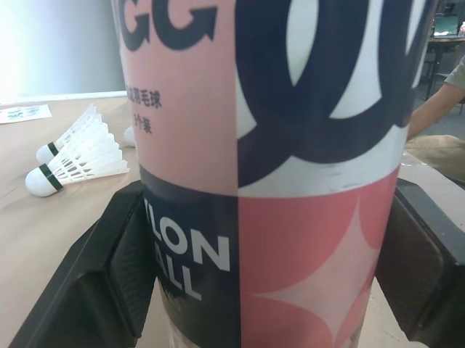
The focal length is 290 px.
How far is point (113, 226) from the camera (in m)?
0.064
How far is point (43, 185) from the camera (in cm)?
23.3
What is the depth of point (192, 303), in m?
0.062
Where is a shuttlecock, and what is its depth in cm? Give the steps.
Location: (47, 151)
Edge pixels: (38, 162), (97, 112)
Apparent span = sqrt((97 - 38)^2 + (162 - 112)^2) = 77 px
True span: about 7.6 cm
Distance = focal length * true span / apparent span = 290 * 7.6 / 77 = 28.6 cm
